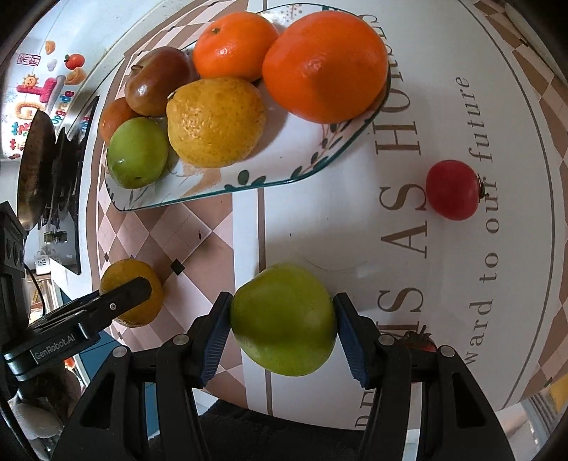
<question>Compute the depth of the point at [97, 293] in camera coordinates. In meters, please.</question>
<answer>0.155 m</answer>
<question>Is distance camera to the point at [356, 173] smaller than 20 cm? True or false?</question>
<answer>true</answer>
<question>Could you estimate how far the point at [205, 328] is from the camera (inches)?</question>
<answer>3.2 in</answer>
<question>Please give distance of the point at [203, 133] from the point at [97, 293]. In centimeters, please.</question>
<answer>19.0 cm</answer>
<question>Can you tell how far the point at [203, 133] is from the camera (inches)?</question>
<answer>3.6 in</answer>
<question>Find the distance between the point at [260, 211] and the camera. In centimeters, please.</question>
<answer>14.2 cm</answer>
